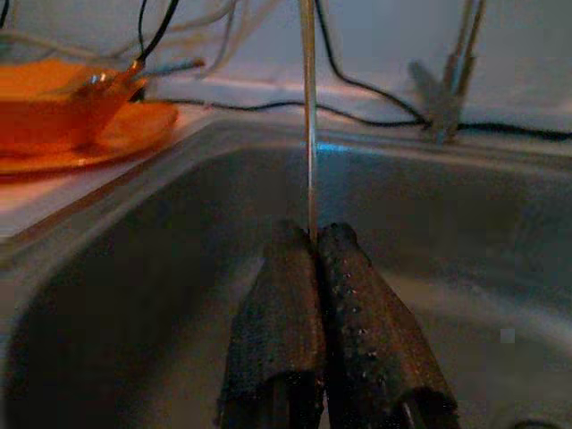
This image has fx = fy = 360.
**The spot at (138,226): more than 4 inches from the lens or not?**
Yes

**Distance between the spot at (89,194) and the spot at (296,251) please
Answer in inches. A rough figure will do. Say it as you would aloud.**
Nine inches

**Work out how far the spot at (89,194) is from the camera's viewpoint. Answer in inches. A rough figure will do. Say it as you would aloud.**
Ten inches

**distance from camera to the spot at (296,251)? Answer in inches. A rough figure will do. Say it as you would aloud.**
Three inches

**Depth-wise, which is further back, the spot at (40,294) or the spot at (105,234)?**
The spot at (105,234)

